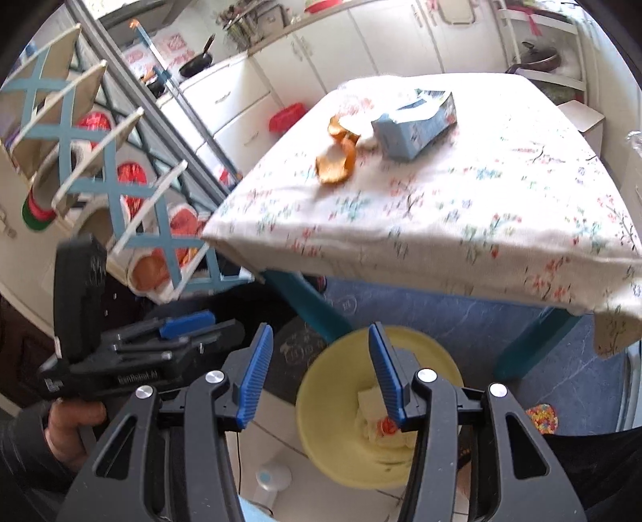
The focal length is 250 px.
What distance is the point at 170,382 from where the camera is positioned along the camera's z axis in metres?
0.110

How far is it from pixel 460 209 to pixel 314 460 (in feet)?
1.023

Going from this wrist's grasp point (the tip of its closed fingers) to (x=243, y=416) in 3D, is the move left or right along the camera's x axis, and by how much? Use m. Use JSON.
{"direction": "left", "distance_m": 0.025}

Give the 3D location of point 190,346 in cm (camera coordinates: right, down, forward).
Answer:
(-8.5, 5.1, 13.9)

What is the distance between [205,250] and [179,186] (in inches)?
8.00

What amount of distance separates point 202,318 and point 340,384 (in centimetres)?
25.5

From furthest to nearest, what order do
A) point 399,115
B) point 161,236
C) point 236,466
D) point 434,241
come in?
1. point 236,466
2. point 161,236
3. point 399,115
4. point 434,241

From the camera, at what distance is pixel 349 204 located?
0.700 feet

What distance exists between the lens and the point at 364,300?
64.3 cm

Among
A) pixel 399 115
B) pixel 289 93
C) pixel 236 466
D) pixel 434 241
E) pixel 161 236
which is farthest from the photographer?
pixel 289 93

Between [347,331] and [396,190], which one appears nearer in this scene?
[396,190]

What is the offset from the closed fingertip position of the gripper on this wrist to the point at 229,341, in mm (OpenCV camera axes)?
(-68, 17, 39)

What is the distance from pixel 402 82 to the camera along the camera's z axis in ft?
1.318

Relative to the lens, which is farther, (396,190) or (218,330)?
(396,190)

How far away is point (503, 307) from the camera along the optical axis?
1.505 ft

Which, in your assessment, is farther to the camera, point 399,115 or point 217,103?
point 217,103

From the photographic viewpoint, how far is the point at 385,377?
85 mm

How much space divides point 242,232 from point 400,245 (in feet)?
0.577

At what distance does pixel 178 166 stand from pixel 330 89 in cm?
123.9

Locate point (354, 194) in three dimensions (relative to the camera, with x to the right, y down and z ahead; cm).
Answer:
(3.1, -6.9, 22.0)

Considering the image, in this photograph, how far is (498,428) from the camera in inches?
1.80

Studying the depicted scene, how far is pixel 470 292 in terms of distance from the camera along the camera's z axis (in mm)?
156

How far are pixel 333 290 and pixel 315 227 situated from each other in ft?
1.653

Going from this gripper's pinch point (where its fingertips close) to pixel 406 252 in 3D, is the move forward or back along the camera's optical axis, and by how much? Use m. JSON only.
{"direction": "forward", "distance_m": 0.038}

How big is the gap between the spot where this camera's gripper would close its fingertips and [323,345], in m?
0.510

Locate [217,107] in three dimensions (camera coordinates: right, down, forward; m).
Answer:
(-0.582, -0.909, 1.080)

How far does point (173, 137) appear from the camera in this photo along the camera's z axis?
1.749ft
